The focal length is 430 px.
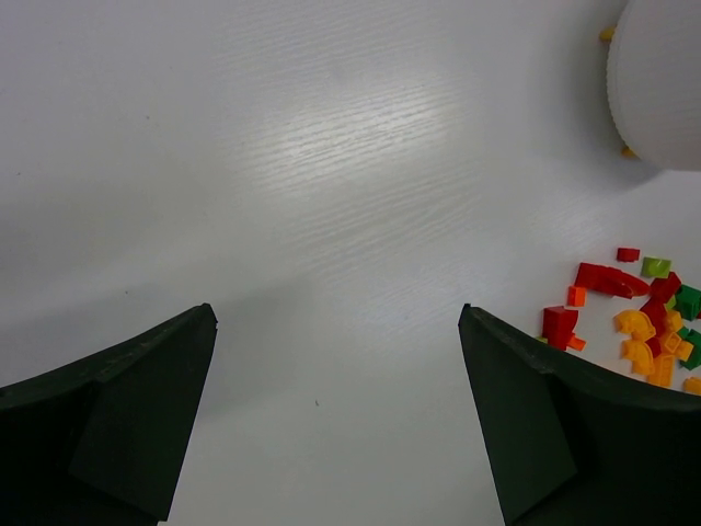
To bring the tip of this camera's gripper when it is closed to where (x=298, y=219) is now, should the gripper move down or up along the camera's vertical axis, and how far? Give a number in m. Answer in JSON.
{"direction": "up", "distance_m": 0.044}

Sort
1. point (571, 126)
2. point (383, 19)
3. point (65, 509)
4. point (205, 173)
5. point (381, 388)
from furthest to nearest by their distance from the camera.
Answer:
point (571, 126), point (381, 388), point (383, 19), point (205, 173), point (65, 509)

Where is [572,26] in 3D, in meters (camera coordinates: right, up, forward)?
(0.154, 0.167, 0.300)

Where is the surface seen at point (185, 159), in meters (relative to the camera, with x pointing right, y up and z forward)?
(-0.090, 0.055, 0.228)

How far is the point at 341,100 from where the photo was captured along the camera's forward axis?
0.252 meters

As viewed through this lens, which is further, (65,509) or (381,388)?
(381,388)

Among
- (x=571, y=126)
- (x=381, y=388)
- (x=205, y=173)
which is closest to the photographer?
(x=205, y=173)

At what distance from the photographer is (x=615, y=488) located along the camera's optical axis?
65mm

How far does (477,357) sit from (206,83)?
19.4 centimetres

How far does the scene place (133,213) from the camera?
223 millimetres

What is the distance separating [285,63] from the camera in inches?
9.36

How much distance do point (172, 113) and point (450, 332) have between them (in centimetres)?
22.2

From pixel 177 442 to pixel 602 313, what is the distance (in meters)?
0.348

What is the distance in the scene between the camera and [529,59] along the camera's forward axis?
0.292 m

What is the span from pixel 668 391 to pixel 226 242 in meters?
0.213

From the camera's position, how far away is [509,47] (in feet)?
0.937

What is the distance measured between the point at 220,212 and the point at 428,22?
0.172 m

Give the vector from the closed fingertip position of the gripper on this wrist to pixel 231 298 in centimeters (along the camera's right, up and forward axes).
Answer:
(-6.4, -0.2, 9.8)

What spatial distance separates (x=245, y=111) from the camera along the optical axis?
0.235m

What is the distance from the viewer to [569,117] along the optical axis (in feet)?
1.022

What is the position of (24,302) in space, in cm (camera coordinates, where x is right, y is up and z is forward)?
(-16.5, -2.0, 21.2)

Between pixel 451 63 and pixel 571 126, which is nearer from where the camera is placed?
pixel 451 63

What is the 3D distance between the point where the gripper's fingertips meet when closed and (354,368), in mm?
142

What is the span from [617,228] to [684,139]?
9.0 cm

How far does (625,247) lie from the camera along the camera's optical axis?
1.154ft

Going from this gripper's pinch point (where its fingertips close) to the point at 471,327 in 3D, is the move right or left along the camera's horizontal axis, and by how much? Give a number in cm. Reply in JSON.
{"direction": "right", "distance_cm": 4.4}
